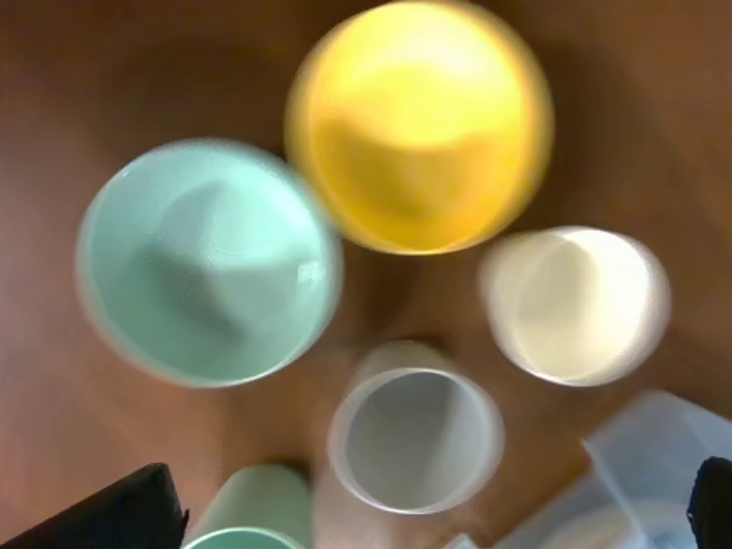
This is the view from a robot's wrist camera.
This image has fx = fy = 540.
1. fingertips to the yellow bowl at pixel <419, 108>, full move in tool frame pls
Left 13 millimetres, up 36 millimetres and forward 245 millimetres
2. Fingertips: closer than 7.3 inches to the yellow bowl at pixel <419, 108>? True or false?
False
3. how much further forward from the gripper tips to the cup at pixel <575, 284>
229 millimetres
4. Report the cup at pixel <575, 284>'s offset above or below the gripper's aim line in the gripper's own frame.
Down 64 millimetres
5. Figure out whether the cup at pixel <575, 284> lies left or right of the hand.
Right
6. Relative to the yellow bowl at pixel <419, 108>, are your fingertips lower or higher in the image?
Lower
